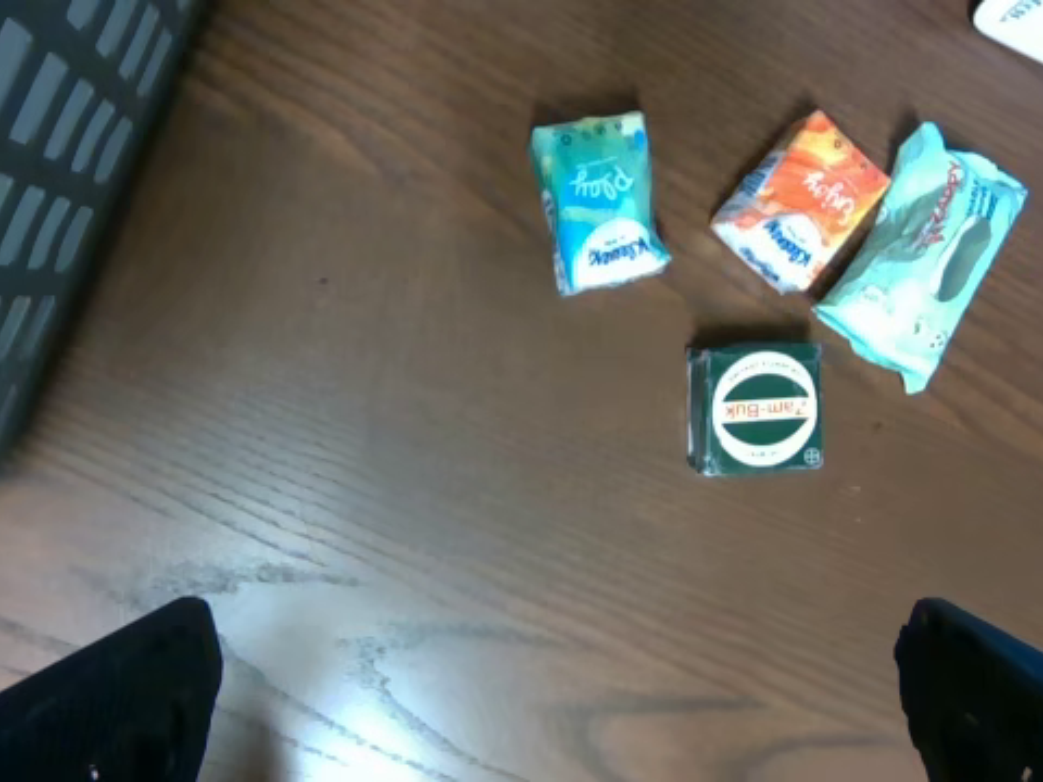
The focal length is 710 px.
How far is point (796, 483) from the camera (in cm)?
37.6
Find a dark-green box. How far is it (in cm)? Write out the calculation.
Location: (752, 381)
Opposite edges: (690, 410), (821, 407)
Size in pixels = sqrt((821 - 690)**2 + (410 - 407)**2) = 131 px
Actual size ~ 6.5 cm
Depth = focal length * actual size / size in pixels = 710 * 6.5 / 131 = 35.2 cm
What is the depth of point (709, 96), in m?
0.354
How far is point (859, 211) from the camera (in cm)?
33.7
